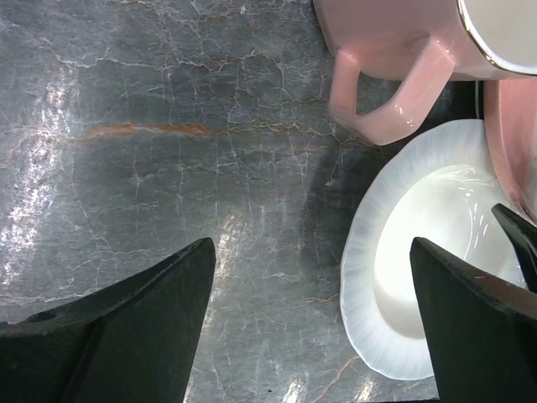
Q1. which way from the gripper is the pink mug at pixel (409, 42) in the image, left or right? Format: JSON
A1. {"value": "right"}

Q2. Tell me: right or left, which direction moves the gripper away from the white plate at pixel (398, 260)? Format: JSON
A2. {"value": "left"}

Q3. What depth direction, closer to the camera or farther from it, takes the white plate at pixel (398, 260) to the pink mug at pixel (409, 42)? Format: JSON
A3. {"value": "closer"}

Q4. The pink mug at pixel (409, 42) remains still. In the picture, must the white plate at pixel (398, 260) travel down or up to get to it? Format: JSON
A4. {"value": "up"}

